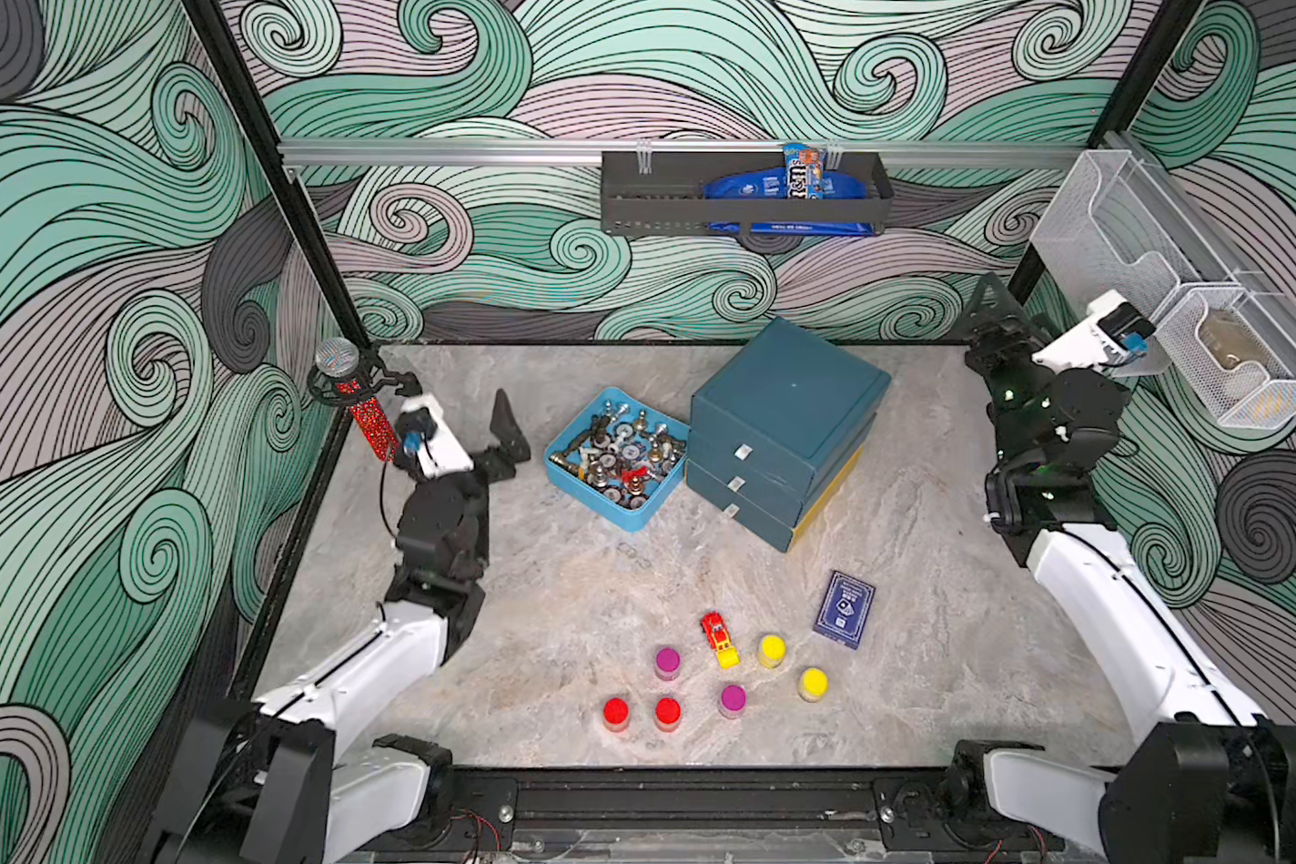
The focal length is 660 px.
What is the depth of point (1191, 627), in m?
0.821
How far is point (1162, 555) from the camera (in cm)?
86.8
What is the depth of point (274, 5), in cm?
83.6
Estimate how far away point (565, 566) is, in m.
0.953
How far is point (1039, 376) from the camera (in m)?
0.641
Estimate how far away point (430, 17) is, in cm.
85.0
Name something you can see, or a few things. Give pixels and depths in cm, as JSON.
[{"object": "teal drawer cabinet", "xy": [778, 433], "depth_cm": 82.1}, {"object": "black tripod with red microphone", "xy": [345, 374], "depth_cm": 84.0}, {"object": "black base rail", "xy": [469, 810], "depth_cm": 73.6}, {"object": "blue playing card box", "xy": [845, 605], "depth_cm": 89.1}, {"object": "blue tray of hardware", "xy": [622, 457], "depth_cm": 106.4}, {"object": "blue snack packet", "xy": [756, 181], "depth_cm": 94.3}]
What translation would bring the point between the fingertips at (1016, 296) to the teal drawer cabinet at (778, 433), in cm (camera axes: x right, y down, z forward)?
-23.8, 15.5, 10.1
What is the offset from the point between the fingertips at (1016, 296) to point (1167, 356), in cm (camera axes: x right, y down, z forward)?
17.1, 6.5, 0.8
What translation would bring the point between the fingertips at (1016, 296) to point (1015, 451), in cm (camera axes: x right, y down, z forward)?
-6.1, 16.0, -10.7
